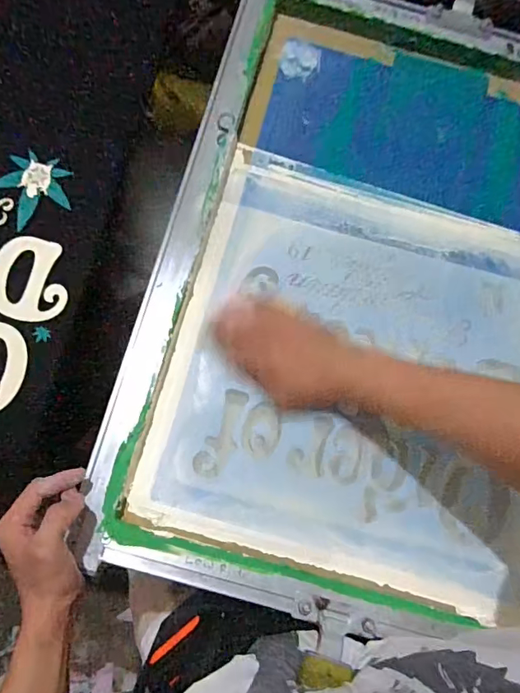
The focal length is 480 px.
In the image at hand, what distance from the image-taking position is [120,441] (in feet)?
1.52

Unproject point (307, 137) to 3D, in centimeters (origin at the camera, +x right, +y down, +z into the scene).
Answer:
(5.8, -25.2, 66.7)

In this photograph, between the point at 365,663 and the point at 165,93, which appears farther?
the point at 165,93

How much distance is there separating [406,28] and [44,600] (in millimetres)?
785

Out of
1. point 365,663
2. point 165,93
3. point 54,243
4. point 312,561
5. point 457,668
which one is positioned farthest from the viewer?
point 165,93

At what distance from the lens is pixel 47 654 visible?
337 millimetres

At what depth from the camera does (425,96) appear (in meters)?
0.70

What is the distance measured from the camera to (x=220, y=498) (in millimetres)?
479

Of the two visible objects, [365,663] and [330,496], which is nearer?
[365,663]

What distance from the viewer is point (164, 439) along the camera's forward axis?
491mm

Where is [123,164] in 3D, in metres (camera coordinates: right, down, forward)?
(-0.171, -0.214, 0.634)

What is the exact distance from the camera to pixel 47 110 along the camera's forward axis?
64.7cm

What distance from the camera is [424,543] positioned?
486mm

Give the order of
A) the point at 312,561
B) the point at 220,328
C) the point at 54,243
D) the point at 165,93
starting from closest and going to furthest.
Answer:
the point at 312,561, the point at 220,328, the point at 54,243, the point at 165,93

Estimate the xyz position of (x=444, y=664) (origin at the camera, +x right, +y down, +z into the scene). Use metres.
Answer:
(0.125, 0.216, 0.294)

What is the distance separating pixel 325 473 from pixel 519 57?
593 millimetres

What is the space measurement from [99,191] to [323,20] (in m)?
0.36

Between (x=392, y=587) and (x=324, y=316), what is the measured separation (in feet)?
1.01

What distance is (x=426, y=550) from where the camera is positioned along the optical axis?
1.586 feet

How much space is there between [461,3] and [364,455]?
0.59 metres

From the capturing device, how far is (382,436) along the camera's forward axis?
1.702ft

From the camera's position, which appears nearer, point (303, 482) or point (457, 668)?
point (457, 668)

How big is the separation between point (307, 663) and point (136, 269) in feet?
1.54
